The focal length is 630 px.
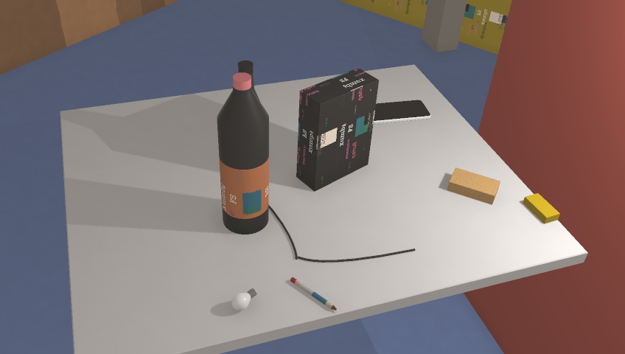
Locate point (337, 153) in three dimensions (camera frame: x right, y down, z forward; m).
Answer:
(0.051, -0.047, 1.263)

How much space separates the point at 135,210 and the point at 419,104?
73.4 cm

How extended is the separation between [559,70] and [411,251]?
2.384 ft

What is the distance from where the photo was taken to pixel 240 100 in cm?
101.7

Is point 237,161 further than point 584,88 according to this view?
No

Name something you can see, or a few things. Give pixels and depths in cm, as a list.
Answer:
- bulb [242,299]: 102.0 cm
- phone [400,111]: 151.4 cm
- bottle [244,158]: 106.2 cm

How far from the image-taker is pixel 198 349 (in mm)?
978

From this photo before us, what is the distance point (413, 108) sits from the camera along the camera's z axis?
1.529 m

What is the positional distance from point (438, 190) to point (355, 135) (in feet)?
0.691

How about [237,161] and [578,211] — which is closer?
[237,161]

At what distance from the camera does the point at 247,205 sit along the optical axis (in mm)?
1128

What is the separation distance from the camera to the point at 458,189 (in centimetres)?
128.8

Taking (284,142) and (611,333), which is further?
(611,333)

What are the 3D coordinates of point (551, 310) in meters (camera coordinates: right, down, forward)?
(0.677, 0.379, 1.774)

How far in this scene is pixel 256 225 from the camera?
3.834ft

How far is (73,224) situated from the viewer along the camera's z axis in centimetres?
117.3

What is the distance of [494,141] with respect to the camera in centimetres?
190.0

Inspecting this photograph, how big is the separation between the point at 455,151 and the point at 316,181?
352mm
